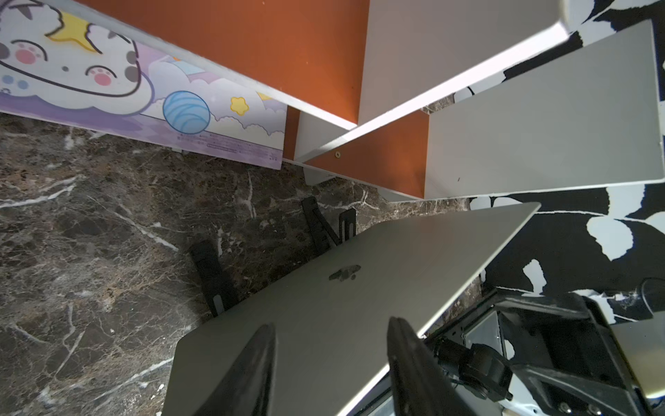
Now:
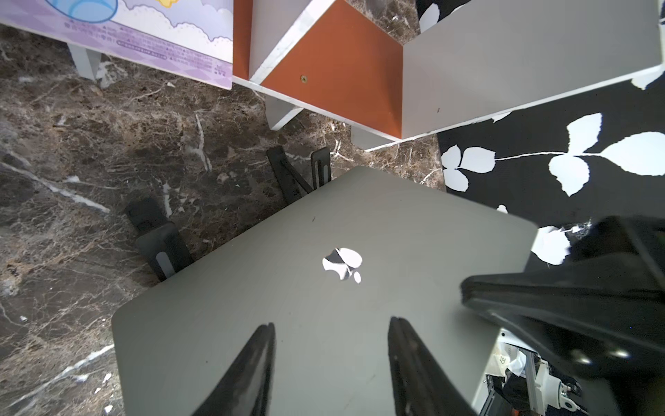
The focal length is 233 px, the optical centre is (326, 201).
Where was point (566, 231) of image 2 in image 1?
[609, 298]
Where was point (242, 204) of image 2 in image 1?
[278, 247]
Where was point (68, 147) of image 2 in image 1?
[156, 200]
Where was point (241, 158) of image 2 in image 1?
[280, 207]
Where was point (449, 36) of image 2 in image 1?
[471, 115]
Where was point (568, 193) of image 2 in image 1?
[610, 258]
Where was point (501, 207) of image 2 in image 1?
[534, 262]
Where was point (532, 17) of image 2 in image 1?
[546, 113]
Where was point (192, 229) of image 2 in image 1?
[236, 267]
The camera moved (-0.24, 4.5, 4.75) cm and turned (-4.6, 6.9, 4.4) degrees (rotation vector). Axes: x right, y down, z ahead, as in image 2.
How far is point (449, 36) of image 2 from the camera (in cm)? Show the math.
Same point in image 1: (471, 115)
Lens distortion: small, but non-square pixels can throw off triangulation
Estimated depth ≈ 32.2 cm
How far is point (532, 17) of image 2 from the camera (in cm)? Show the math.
Same point in image 1: (546, 113)
Lens distortion: small, but non-square pixels can throw off triangulation
Estimated depth ≈ 24.8 cm
